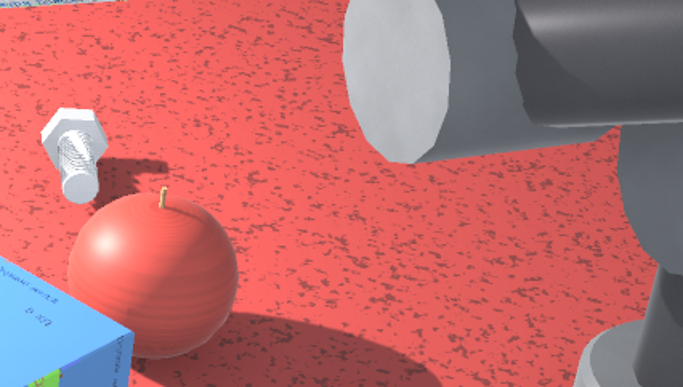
Distance of the bolt at (76, 151) from the lens?
(a) 240.1 centimeters
(b) 114.6 centimeters
(c) 165.9 centimeters
Answer:
b
Compute the depth of pixel (295, 174) in camera coordinates.
(a) 60.3 centimeters
(b) 121.6 centimeters
(c) 85.6 centimeters
Answer:
b
Could you check if pixel (133, 379) is closer to the camera than 53 centimeters?
(a) No
(b) Yes
Answer:
a
